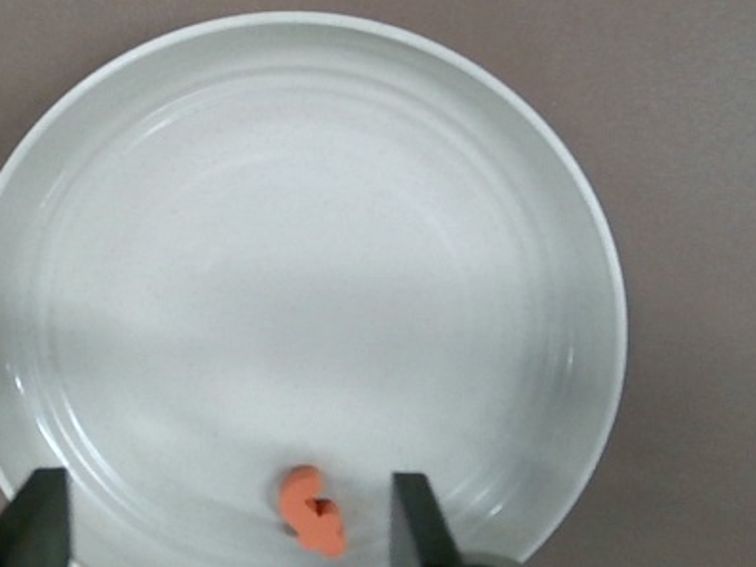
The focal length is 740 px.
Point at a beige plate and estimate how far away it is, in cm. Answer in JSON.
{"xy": [50, 157], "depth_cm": 21.6}
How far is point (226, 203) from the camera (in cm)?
23.2
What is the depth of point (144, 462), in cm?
24.9
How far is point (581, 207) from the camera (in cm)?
21.1
